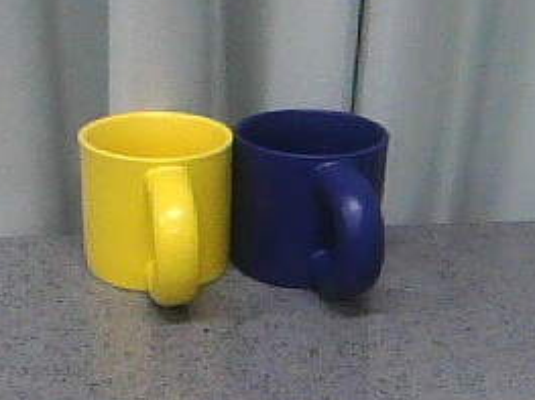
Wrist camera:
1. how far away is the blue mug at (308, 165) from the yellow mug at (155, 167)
Straight line: 3.2 inches.
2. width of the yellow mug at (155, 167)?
Close to 3.3 inches.
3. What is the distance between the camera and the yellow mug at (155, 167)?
20.9 inches or so.
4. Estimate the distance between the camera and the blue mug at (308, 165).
The camera is 21.1 inches from the blue mug at (308, 165).
